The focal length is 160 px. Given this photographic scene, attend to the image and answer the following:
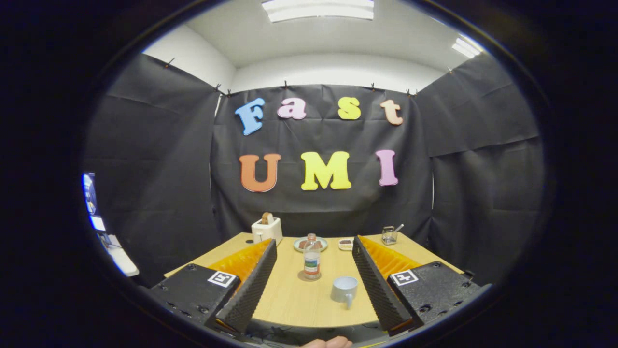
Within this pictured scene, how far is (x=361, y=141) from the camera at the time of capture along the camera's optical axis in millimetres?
1150

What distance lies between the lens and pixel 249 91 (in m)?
1.21

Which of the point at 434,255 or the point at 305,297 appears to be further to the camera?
the point at 434,255

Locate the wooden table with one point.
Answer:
(289, 304)

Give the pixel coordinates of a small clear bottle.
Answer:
[312, 257]

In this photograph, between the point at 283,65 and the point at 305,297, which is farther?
the point at 283,65

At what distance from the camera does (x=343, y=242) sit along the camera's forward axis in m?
0.84

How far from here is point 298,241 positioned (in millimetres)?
869

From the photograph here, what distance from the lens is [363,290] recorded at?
1.212ft

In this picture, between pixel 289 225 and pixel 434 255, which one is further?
pixel 289 225

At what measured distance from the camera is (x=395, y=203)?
107.7 centimetres

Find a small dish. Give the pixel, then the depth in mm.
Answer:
(345, 244), 812 mm

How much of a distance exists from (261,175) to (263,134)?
14.99 inches

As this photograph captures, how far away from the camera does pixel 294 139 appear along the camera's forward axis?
115.8 cm

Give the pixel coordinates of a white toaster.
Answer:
(267, 229)

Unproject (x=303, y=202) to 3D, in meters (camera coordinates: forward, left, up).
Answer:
(1.082, 0.072, -0.175)

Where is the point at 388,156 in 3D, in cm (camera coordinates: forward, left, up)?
(111.5, -57.5, 20.6)

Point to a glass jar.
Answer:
(389, 235)

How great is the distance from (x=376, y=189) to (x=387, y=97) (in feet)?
3.38

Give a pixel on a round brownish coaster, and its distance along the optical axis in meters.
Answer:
(302, 277), 0.501 meters

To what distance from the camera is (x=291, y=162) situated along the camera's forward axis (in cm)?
113.3

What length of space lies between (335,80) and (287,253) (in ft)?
5.55

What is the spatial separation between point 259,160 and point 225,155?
307 mm
